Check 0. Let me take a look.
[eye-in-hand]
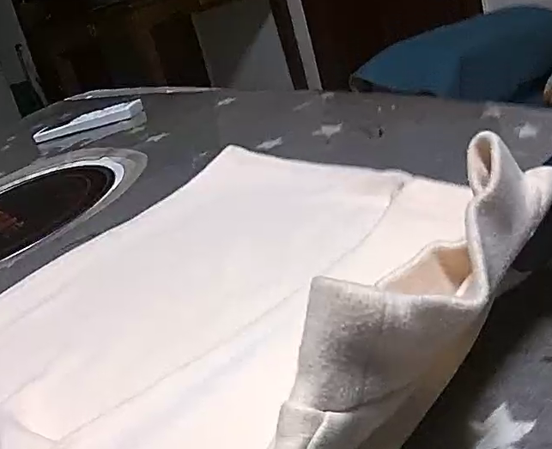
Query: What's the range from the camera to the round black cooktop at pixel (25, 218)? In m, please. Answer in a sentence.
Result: The depth is 0.561 metres.
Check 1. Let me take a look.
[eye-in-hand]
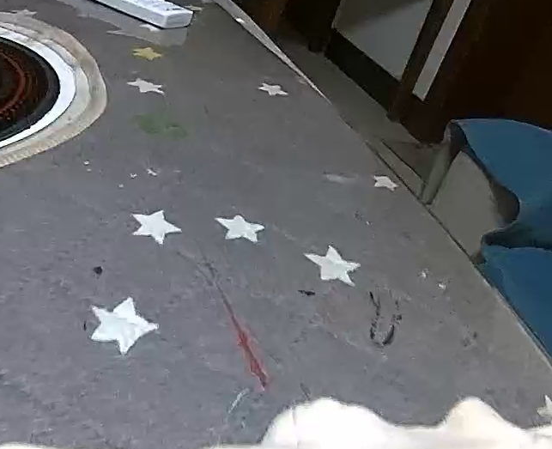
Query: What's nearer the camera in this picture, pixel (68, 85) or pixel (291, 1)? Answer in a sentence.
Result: Pixel (68, 85) is the nearer one.
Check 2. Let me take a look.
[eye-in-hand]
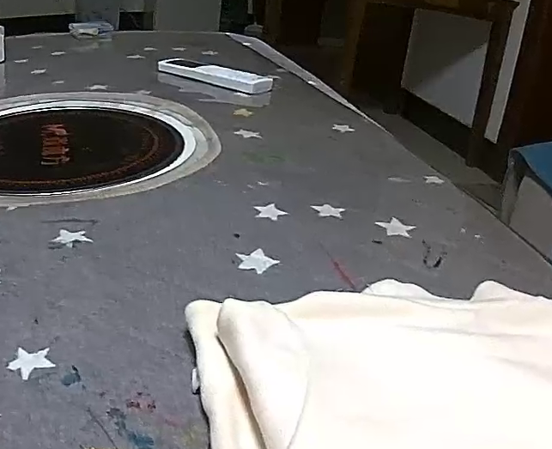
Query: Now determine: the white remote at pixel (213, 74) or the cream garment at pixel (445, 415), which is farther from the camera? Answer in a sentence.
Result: The white remote is further.
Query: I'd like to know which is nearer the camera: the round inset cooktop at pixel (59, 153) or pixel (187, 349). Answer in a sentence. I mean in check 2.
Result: Pixel (187, 349) is closer to the camera.
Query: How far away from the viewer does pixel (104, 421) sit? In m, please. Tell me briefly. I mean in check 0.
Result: Somewhere near 0.220 metres.
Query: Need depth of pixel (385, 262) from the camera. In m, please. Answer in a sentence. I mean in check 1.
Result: Its depth is about 0.352 metres.
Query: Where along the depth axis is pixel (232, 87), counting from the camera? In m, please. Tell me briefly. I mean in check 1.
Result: Looks like 0.501 metres.
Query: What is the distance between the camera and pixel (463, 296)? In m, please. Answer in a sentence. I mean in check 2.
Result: I'd estimate 0.393 metres.
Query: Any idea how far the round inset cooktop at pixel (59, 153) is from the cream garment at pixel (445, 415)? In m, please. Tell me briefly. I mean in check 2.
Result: Around 0.425 metres.
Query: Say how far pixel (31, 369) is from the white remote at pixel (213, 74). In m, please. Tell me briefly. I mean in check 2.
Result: Straight line: 0.563 metres.
